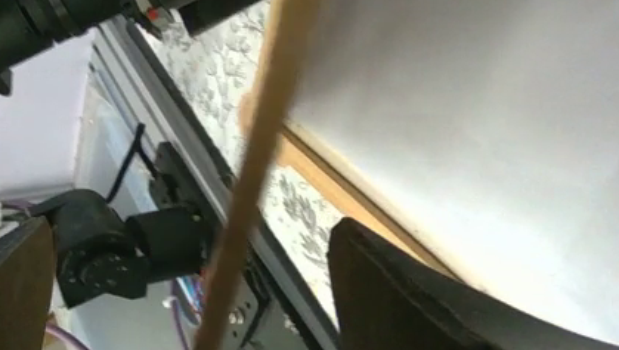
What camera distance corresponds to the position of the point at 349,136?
0.407 m

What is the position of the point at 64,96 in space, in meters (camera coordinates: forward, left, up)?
(0.768, 0.310, 0.099)

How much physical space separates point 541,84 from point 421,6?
7.9 centimetres

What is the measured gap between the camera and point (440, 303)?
95mm

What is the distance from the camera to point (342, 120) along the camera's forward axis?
409mm

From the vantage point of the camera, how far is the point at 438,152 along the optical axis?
1.166 feet

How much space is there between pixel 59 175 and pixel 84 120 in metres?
0.107

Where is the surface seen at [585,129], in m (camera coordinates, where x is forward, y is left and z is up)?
(0.292, -0.114, 0.020)

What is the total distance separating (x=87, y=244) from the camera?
466 mm

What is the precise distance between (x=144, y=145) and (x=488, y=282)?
415 millimetres

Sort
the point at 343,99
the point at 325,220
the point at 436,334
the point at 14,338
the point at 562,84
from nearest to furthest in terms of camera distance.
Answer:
the point at 436,334 < the point at 14,338 < the point at 562,84 < the point at 343,99 < the point at 325,220

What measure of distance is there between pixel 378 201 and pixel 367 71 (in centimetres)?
7.7

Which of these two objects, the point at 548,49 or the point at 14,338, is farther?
the point at 548,49

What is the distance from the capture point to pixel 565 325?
0.314 meters

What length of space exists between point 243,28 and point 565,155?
10.30 inches

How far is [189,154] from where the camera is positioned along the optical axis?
22.51 inches

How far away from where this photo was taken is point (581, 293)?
0.306 m

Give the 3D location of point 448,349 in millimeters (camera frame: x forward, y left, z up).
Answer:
(81, -16, -21)

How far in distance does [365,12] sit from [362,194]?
10.9 centimetres

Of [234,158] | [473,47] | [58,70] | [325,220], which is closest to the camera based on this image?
[473,47]

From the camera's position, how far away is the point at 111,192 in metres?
0.714

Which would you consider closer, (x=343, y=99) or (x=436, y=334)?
(x=436, y=334)

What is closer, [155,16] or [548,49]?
[548,49]
